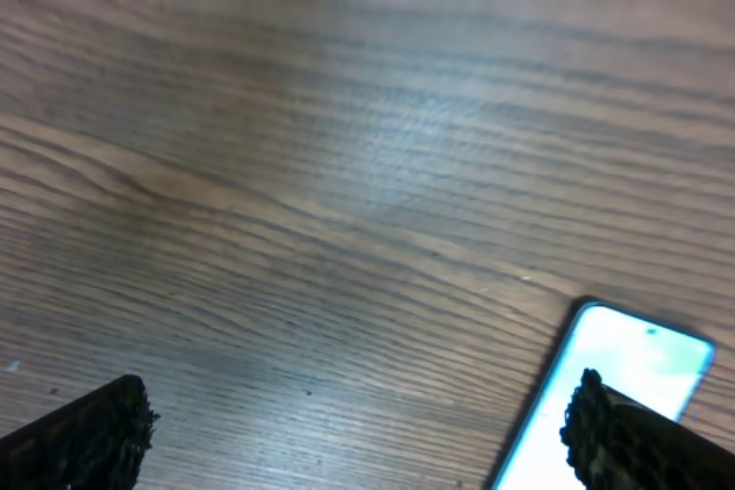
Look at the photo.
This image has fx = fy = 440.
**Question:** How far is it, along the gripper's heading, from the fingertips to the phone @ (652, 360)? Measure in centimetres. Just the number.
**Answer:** 9.0

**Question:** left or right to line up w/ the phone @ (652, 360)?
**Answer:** right

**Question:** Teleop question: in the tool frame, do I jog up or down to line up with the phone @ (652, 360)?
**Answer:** down

